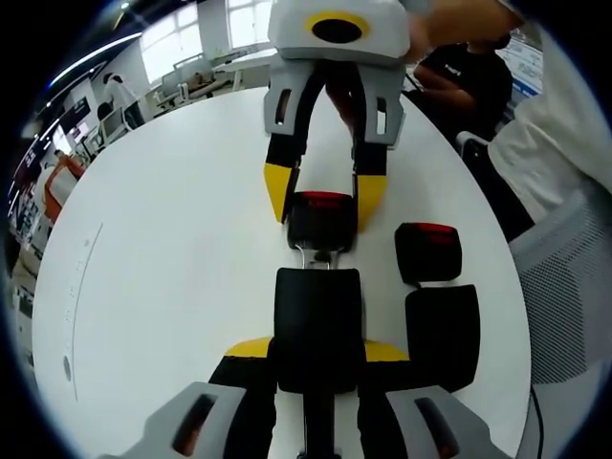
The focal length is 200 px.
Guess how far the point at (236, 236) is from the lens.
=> ~6.2 inches.
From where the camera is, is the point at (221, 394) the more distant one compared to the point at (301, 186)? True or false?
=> False.
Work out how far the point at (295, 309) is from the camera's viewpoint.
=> ~3.9 inches.
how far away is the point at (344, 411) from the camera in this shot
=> ~3.6 inches.
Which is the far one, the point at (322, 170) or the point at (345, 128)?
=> The point at (345, 128).
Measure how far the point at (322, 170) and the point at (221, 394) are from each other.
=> ~8.0 inches.
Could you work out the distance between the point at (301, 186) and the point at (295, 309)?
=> ~4.9 inches.
